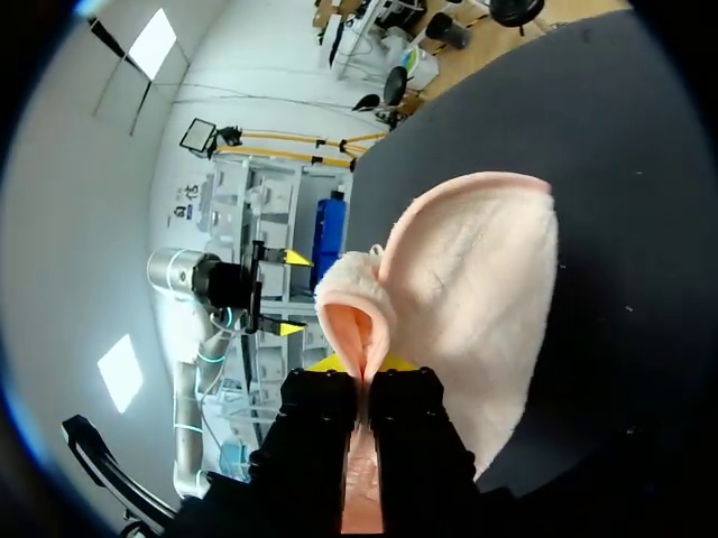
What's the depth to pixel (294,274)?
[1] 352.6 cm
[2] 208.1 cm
[2]
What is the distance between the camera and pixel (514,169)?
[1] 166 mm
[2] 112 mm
[1]
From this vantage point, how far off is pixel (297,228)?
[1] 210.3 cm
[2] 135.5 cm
[1]
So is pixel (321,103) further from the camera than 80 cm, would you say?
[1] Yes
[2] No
[1]
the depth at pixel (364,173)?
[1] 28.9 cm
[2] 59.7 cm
[2]
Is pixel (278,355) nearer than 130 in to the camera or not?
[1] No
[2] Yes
[2]
